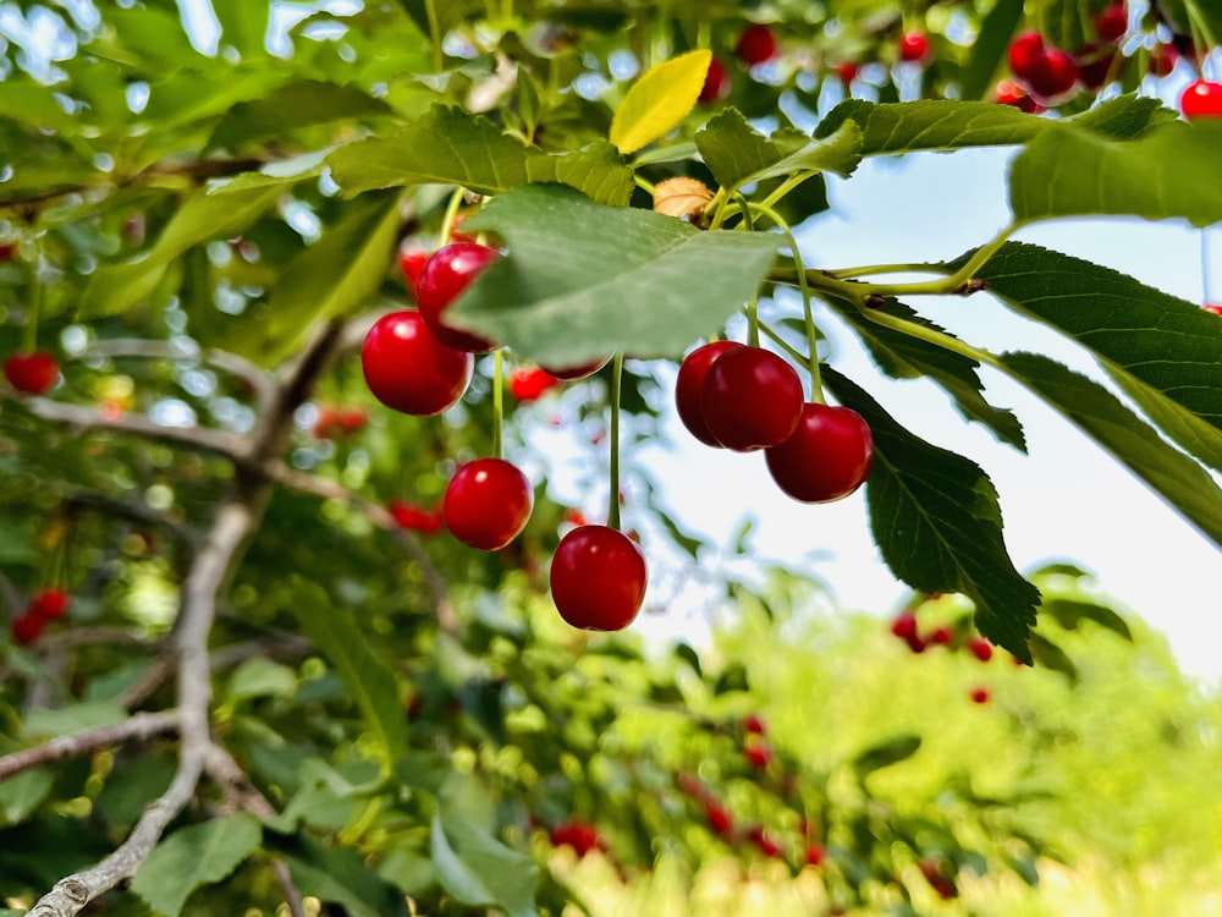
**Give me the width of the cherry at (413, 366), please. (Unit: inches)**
0.8

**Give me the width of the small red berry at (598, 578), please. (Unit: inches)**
0.7

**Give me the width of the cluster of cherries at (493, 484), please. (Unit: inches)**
2.0

